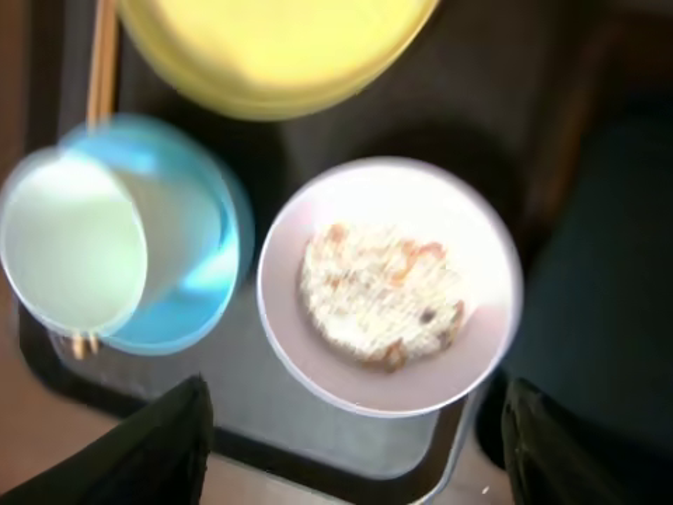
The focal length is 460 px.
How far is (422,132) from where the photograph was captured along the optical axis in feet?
0.77

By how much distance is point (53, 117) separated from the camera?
288 millimetres

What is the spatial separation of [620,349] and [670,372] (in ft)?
0.09

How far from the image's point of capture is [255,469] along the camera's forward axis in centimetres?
29.7

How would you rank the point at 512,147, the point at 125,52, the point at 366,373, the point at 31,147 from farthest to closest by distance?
the point at 31,147 → the point at 125,52 → the point at 366,373 → the point at 512,147

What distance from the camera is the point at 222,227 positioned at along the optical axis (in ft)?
0.79

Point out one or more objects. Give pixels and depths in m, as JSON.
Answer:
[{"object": "cup", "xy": [69, 239], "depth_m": 0.206}]

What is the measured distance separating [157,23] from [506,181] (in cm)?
20.5

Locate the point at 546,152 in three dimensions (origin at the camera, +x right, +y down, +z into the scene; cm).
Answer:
(10.4, -5.0, 22.0)

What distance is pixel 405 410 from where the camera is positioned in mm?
221

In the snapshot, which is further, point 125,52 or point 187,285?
point 125,52

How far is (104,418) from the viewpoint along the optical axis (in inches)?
12.88

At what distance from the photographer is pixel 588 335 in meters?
0.23

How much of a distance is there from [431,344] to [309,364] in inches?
2.59

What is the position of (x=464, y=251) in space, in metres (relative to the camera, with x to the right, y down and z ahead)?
(0.065, 0.000, 0.226)

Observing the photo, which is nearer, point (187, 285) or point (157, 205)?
point (157, 205)

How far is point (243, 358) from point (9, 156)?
0.21m

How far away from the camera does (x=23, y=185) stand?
0.643 ft
